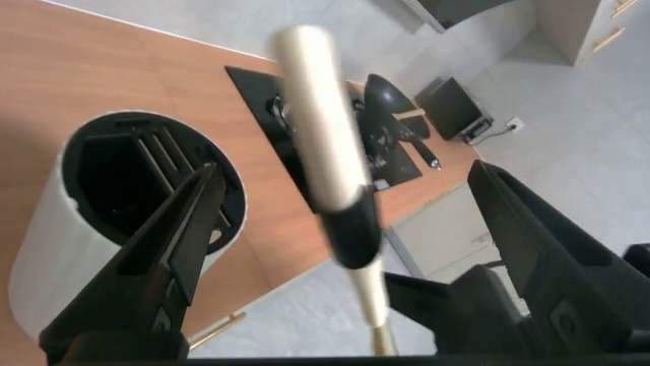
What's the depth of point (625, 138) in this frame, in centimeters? 176.4 cm
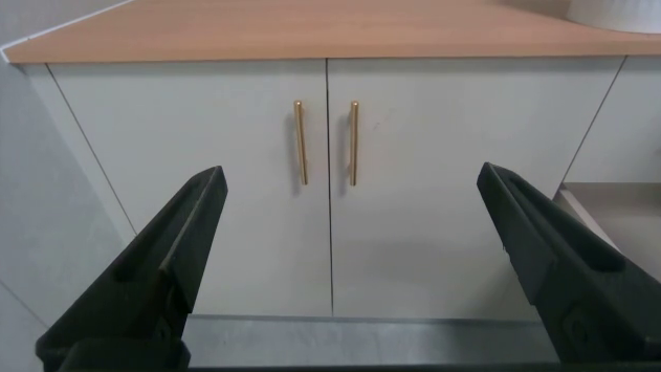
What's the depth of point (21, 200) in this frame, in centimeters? 50.2 cm
